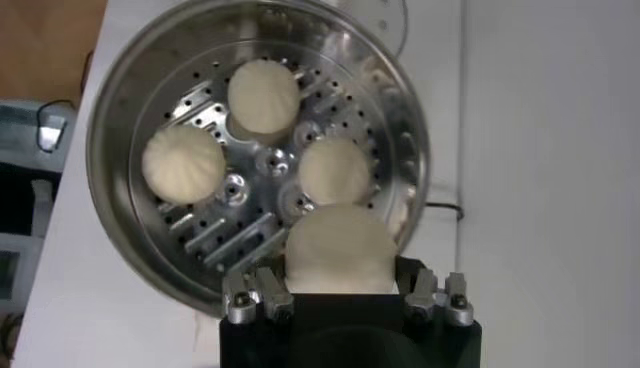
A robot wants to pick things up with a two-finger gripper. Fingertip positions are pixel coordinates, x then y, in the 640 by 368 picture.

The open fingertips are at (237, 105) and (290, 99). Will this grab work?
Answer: No

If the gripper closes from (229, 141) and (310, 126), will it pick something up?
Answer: No

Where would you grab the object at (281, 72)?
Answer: [[220, 98], [305, 104]]

